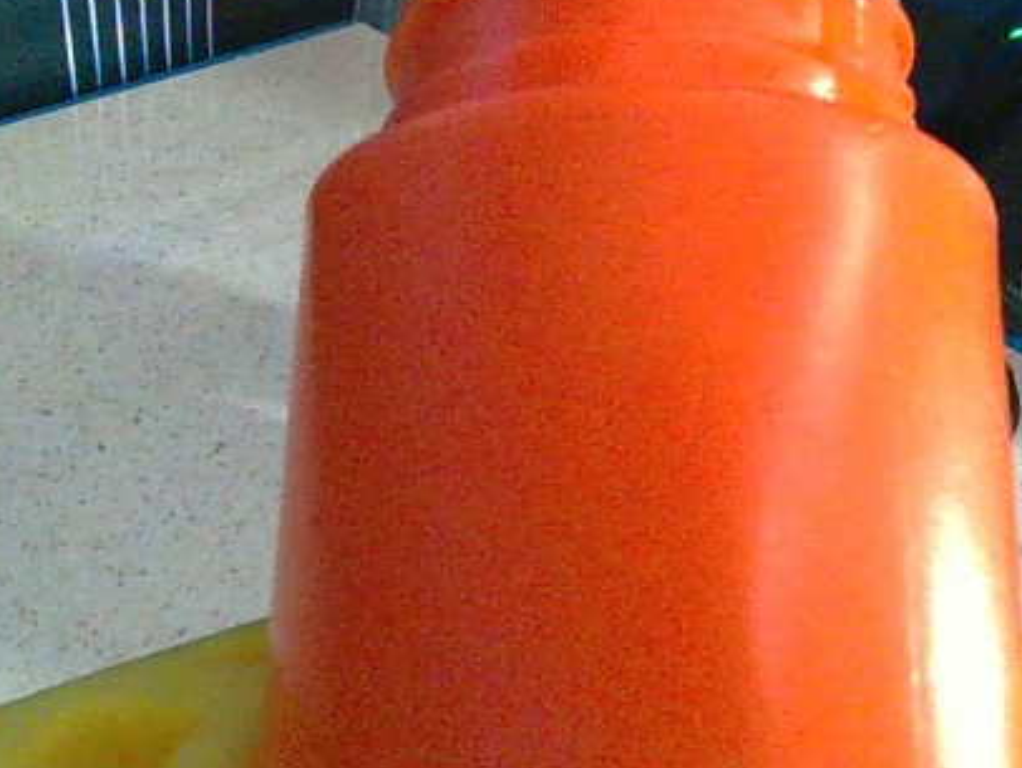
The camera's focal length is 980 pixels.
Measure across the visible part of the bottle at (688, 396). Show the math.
Actual size ≈ 4.6 cm
Endpoints: (295, 396), (1005, 396)
Apparent size = 1005 - 295 = 710 px
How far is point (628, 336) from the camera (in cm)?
5.4
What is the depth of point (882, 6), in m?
0.072
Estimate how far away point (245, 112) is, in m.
0.654
